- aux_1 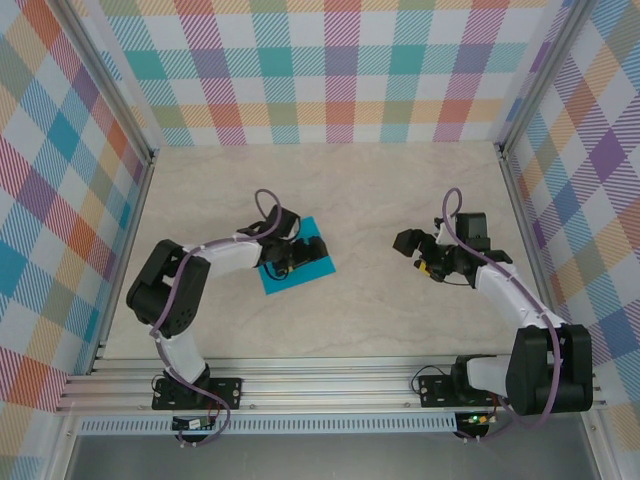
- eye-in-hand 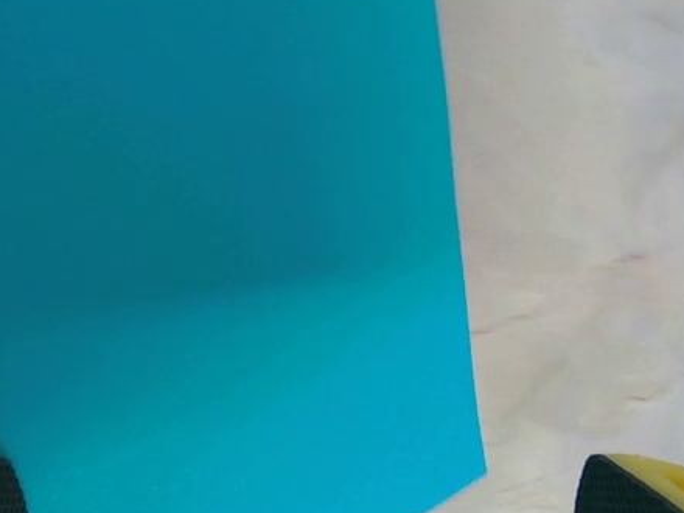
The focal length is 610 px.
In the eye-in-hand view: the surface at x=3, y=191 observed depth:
80 mm
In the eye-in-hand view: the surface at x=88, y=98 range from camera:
84 mm
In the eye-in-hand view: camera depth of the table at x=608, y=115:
157 mm
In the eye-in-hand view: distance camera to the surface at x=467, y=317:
142 mm
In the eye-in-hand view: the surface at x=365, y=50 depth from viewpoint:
110 mm
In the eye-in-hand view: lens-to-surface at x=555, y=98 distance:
144 mm
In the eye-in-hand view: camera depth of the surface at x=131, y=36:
86 mm
